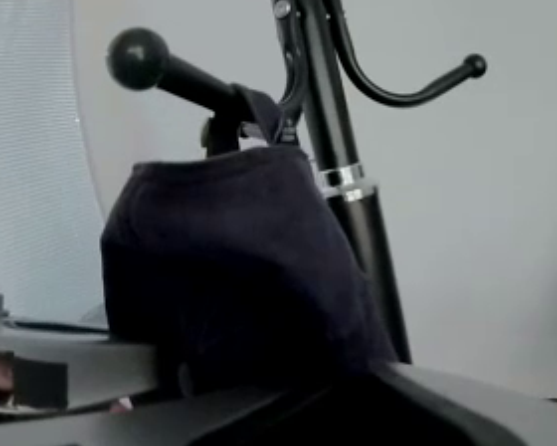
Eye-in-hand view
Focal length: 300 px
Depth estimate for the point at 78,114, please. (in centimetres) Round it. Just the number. 152
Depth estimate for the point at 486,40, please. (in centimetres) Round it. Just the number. 54
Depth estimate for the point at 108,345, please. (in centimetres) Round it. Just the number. 12
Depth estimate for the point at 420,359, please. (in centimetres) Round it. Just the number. 93
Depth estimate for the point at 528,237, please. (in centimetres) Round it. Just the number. 60
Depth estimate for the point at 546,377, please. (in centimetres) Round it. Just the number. 63
